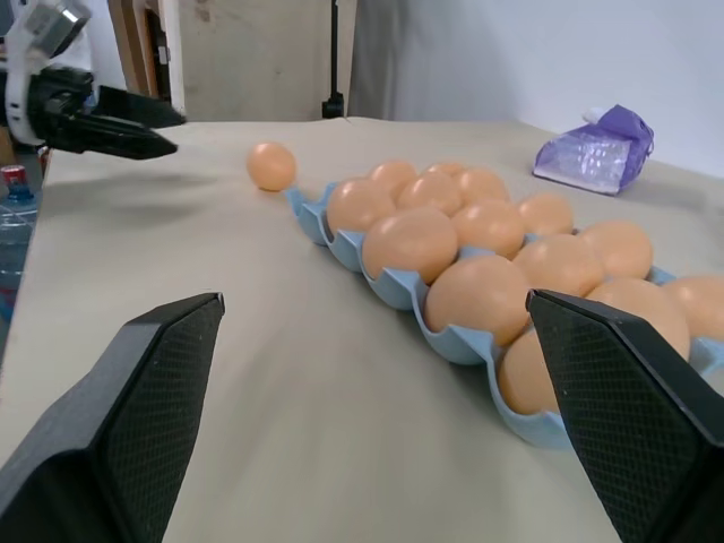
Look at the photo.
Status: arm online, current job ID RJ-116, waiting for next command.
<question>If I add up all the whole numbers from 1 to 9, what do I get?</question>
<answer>The whole numbers from 1 to 9 add up to 45.</answer>
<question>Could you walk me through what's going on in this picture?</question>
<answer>A pale tabletop holds a light blue tray full of brown eggs, with one more egg sitting on the table beyond it. Two dark gripper fingers reach in from the bottom of the view, and another robotic gripper is visible at the upper left. A crumpled purple packet lies towards the back, near a plain wall.</answer>
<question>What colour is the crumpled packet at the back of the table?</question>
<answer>Purple, with a silvery-lilac part</answer>
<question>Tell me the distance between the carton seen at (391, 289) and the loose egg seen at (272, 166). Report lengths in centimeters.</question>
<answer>Around 20.4 cm, point to point.</answer>
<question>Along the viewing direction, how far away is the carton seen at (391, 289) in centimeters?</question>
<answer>I'd say 22.4 cm.</answer>
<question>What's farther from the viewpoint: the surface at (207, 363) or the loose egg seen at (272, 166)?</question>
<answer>Farther: the loose egg seen at (272, 166)</answer>
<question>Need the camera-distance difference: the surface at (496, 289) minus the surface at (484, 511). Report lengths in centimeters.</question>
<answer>4.7 cm farther.</answer>
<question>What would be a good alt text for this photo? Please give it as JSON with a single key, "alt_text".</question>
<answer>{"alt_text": "Gripper's view of a tray of brown eggs on a pale table, with a second robotic gripper in the background"}</answer>
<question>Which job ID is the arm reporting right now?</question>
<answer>RJ-116</answer>
